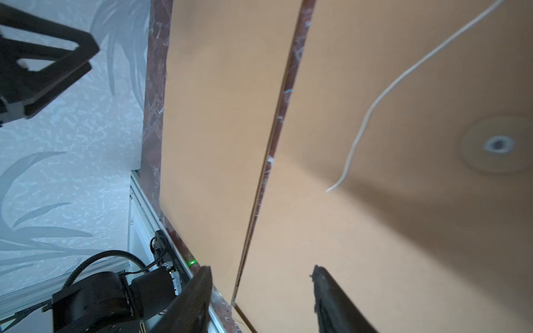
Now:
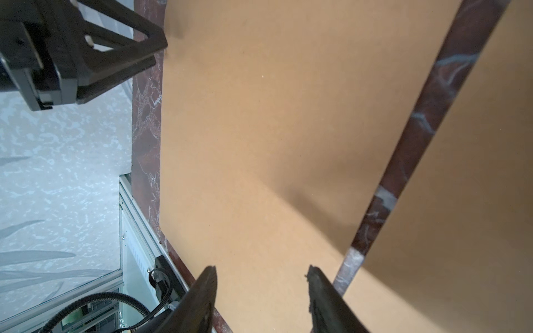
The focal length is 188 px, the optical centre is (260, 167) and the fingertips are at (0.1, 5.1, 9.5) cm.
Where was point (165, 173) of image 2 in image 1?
[165, 163]
